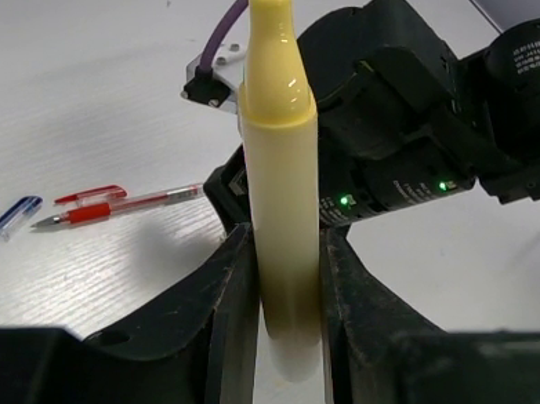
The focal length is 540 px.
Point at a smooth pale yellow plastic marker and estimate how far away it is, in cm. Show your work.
Location: (278, 116)
Edge pixels: (248, 171), (317, 165)
Apparent span = √((317 - 248)² + (171 - 165)²) = 69 px
Physical span ≈ 1.4 cm
Distance from the camera = focal length × physical span / apparent span = 540 × 1.4 / 69 = 11.0 cm
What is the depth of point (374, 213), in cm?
31.5
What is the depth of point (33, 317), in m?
0.352
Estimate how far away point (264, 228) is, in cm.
11.6
